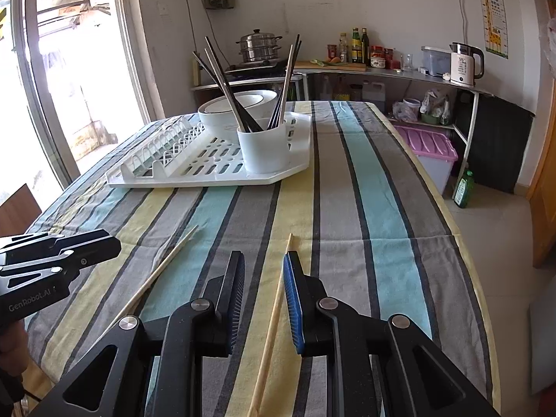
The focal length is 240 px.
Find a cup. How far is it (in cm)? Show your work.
Pixel: (264, 149)
Edge pixels: (242, 152), (288, 145)
Size in the image = √((288 − 242)² + (152 − 145)²) = 47 px
Physical size ≈ 6.3 cm
Distance from the camera = focal length × physical size / size in the image = 240 × 6.3 / 47 = 32.2 cm
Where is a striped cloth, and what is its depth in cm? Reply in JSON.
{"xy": [371, 225], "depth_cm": 23.4}
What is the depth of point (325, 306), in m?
0.07
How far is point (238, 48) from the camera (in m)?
1.56
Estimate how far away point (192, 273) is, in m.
0.22
